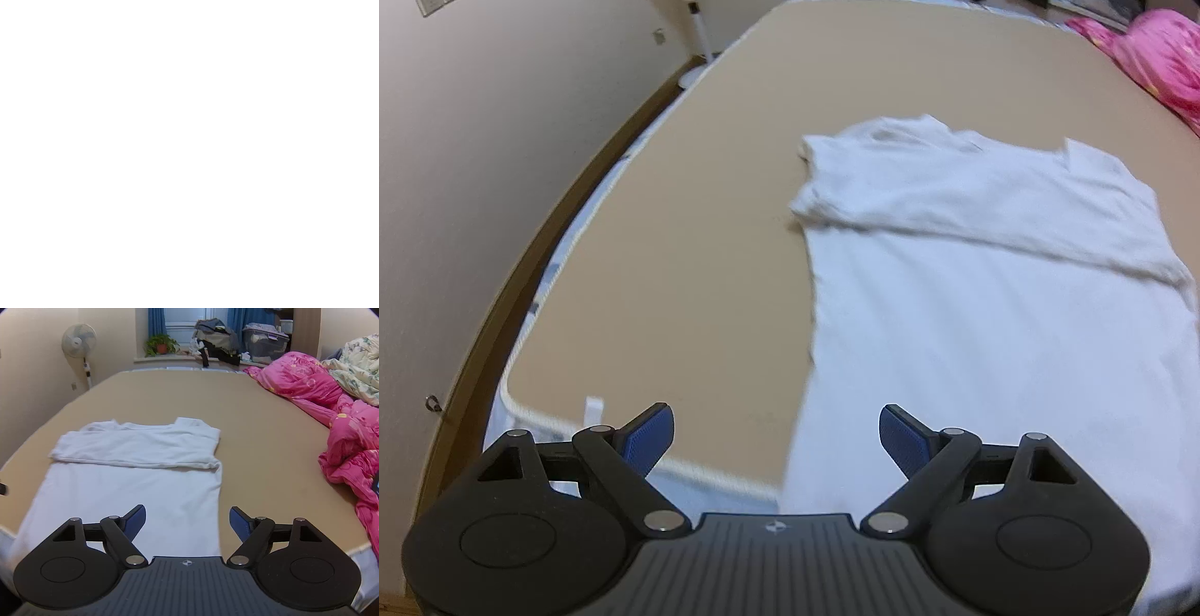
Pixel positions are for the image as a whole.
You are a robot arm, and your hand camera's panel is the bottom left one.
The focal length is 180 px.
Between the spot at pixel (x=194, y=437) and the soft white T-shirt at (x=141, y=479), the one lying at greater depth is the spot at pixel (x=194, y=437).
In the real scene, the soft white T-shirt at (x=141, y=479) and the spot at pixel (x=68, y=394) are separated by 83.5in, point to point.
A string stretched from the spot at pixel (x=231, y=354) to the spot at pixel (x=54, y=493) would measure 93.3in.
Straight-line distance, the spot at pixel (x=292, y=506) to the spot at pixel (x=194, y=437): 12.8in.
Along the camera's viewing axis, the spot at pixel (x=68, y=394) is 67.1in out.
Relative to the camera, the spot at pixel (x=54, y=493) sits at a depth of 13.3in.
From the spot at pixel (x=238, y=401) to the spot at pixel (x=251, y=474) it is 21.1in.
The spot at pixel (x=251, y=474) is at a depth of 16.4in.
